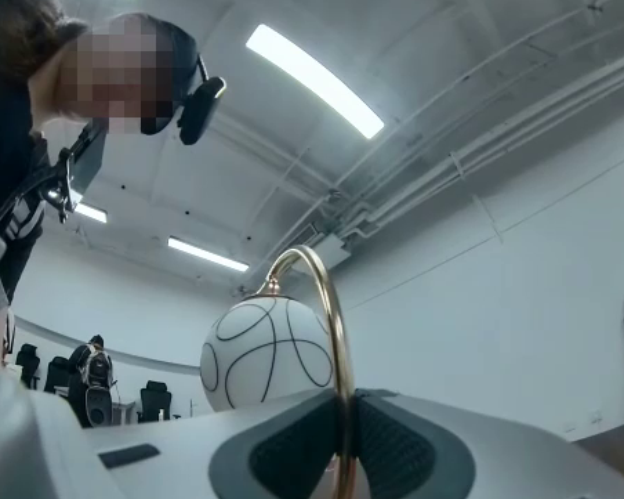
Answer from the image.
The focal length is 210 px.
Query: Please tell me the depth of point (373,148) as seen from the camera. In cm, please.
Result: 183.9 cm
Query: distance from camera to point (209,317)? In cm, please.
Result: 368.3 cm
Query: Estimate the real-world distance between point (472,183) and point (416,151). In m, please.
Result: 0.736 m
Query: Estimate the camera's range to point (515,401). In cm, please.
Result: 85.2 cm
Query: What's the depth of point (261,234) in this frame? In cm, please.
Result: 348.2 cm
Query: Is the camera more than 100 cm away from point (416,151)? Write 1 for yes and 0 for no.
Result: 1
